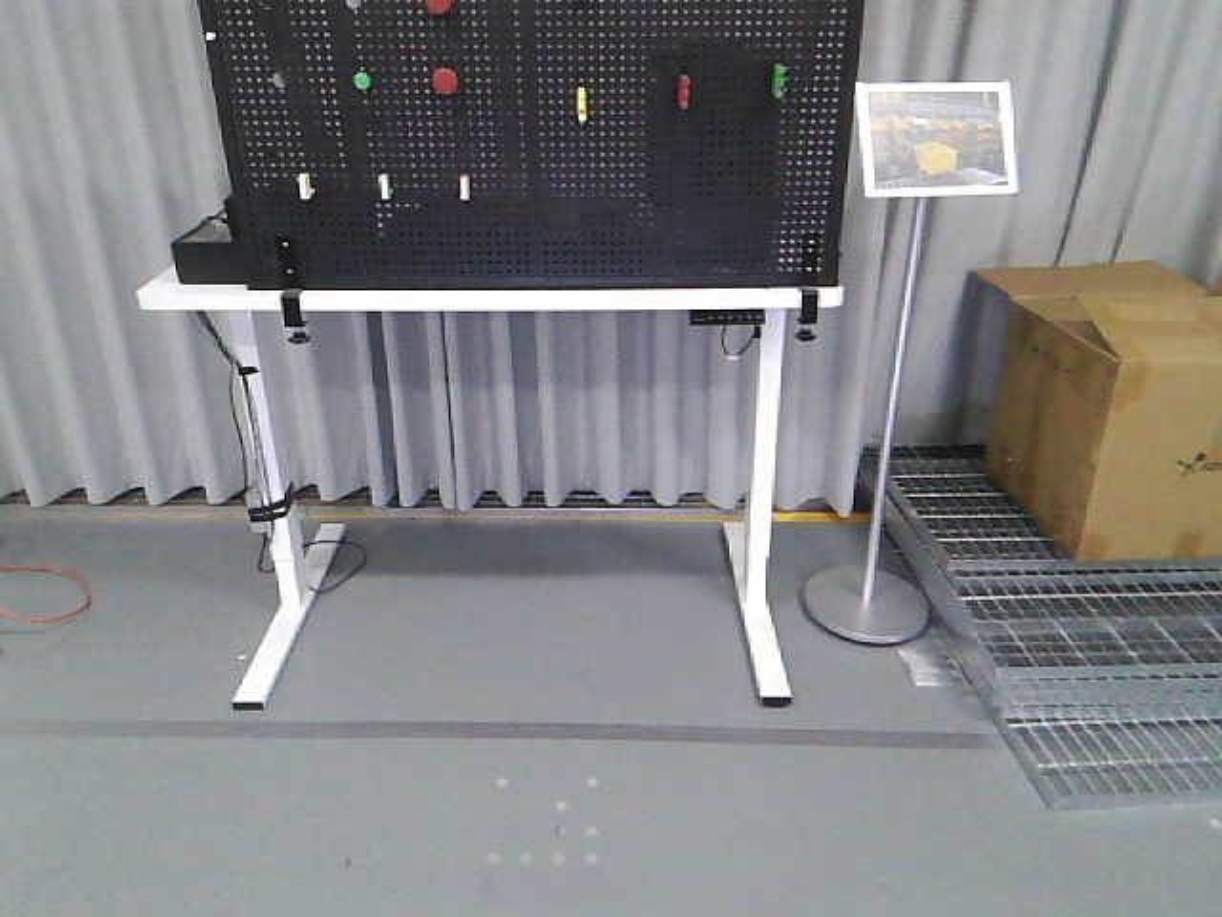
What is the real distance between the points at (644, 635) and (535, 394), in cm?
73.3
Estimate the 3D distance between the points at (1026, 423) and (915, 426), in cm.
50.0
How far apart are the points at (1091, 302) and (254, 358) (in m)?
1.730
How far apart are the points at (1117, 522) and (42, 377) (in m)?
2.607
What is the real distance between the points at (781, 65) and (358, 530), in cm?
165.5
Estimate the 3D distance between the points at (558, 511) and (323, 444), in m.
0.651
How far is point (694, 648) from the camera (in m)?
2.083
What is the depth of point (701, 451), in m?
2.497
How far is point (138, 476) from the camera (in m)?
2.639
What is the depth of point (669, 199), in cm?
151.9
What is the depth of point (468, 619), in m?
2.134
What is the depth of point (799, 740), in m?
1.828
